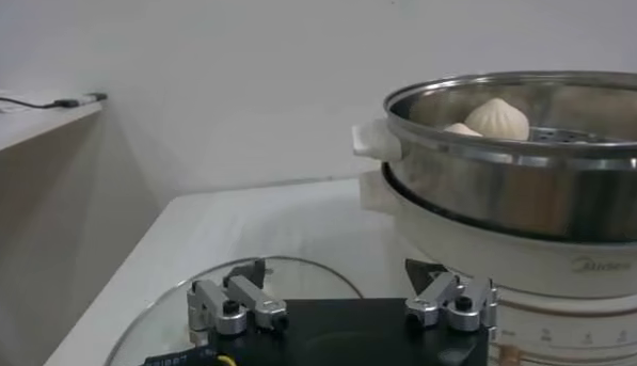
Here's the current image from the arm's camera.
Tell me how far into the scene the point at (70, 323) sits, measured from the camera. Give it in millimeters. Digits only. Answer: 895
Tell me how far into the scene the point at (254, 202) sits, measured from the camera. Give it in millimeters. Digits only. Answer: 675
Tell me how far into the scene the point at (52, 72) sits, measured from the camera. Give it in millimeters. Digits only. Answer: 643
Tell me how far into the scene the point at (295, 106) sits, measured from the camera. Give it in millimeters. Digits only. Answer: 672
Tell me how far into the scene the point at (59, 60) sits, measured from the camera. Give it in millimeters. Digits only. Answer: 634
